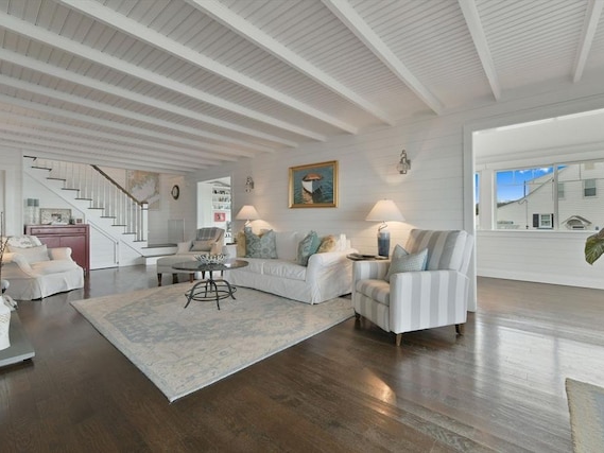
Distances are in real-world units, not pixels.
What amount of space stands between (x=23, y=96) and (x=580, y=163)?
7.98 m

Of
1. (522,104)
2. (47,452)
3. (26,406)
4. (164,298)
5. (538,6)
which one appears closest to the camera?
(47,452)

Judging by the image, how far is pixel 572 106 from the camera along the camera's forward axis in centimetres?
302

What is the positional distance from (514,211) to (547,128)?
1.62 metres

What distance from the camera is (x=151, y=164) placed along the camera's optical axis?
699 centimetres

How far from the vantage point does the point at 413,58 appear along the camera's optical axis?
106 inches

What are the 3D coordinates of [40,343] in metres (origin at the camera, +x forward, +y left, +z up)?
(2.63, 2.30, -1.03)

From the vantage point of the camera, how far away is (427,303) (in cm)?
265

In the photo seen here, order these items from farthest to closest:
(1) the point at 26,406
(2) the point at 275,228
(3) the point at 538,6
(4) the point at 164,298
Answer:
1. (2) the point at 275,228
2. (4) the point at 164,298
3. (3) the point at 538,6
4. (1) the point at 26,406

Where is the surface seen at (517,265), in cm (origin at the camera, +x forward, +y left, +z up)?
(541, -394, -72)

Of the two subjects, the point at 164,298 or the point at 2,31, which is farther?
the point at 164,298

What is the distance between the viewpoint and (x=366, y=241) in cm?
457

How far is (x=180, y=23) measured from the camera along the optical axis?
2.16 meters

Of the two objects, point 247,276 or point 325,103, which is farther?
point 247,276

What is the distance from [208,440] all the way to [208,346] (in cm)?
108

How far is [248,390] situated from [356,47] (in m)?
2.75

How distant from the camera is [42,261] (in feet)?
15.3

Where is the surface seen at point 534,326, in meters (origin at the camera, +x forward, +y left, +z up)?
(3.00, -2.36, -1.01)

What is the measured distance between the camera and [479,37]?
7.47ft

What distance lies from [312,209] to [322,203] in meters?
0.26

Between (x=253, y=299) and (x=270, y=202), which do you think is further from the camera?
(x=270, y=202)

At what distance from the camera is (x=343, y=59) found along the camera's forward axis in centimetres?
270

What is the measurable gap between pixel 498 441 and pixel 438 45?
2.78m
